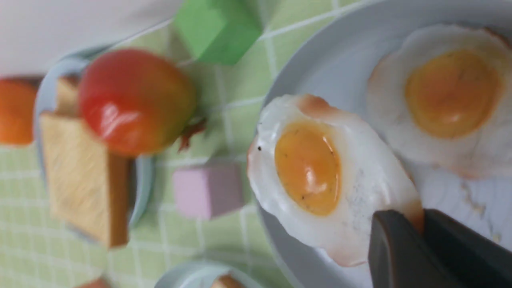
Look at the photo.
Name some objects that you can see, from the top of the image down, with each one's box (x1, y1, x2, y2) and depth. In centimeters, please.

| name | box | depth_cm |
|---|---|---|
| green block | [174, 0, 262, 65] | 21.4 |
| gray plate | [260, 0, 512, 288] | 20.4 |
| gray plate | [34, 57, 154, 228] | 31.0 |
| toast slice | [56, 76, 80, 116] | 35.9 |
| orange fruit | [0, 80, 37, 145] | 39.4 |
| toast slice | [40, 112, 128, 248] | 32.6 |
| pink block | [172, 163, 244, 220] | 24.3 |

